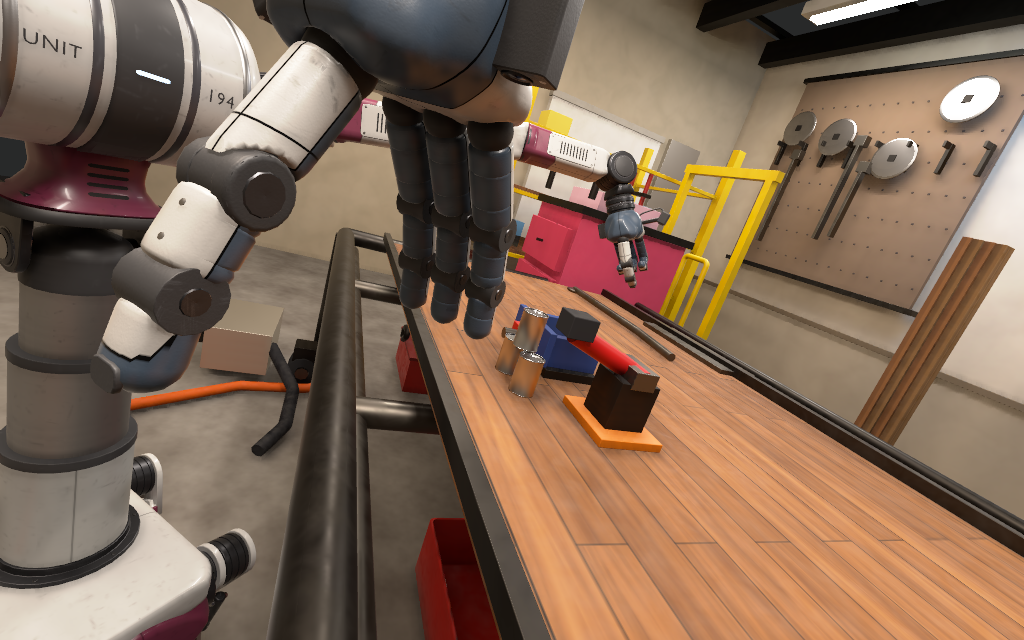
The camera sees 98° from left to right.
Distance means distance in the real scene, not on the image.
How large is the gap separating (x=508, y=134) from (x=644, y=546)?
0.658 metres

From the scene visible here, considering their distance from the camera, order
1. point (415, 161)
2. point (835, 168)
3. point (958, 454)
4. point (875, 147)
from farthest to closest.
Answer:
point (835, 168), point (875, 147), point (958, 454), point (415, 161)

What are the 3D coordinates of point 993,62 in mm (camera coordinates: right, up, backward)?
(3981, 2129, -3707)

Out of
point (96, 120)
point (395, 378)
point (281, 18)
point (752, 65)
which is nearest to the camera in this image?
point (281, 18)

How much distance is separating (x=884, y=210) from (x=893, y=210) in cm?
7.6

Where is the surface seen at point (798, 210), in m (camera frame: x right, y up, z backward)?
(3.218, 1.230, -5.036)

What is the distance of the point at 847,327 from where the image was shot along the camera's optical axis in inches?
175.11

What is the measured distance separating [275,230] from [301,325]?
210.8 centimetres

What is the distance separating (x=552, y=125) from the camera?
382.4 cm

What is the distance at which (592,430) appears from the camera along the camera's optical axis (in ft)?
3.054

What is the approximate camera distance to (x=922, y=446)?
3708 mm

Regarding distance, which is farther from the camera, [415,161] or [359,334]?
[359,334]

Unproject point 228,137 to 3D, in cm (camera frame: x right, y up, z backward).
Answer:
(-7.4, 4.8, -11.8)

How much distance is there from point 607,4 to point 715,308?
12.771ft

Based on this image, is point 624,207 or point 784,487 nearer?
point 624,207

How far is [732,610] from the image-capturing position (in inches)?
23.32

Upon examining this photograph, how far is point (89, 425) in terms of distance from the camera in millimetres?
673

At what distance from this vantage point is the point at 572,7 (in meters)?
0.137

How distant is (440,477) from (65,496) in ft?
5.113

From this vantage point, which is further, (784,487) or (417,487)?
(417,487)

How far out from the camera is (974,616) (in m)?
0.753

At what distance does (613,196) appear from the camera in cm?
94.2

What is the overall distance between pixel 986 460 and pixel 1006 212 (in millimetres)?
1945
